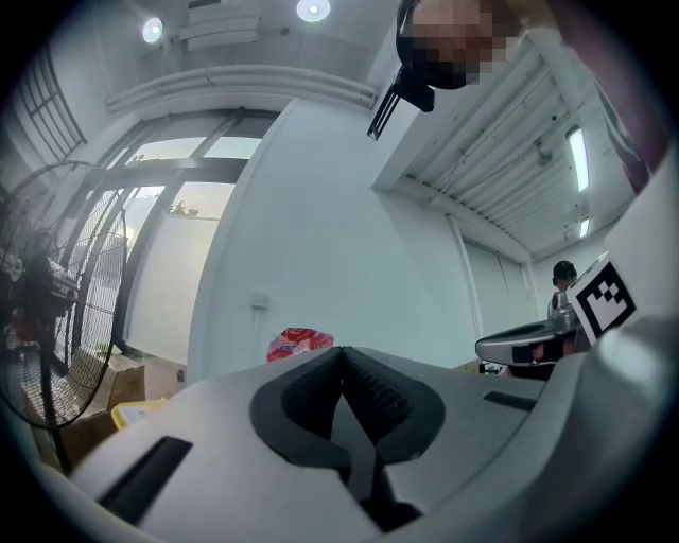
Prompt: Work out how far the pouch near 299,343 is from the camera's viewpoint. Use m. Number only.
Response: 0.462

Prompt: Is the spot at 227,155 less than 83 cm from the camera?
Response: nope

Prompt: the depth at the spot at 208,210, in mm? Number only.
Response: 1296

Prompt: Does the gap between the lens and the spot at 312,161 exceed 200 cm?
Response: nope

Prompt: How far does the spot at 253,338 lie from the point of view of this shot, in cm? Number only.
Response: 80.4

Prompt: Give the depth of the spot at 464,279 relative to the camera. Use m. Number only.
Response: 1.571

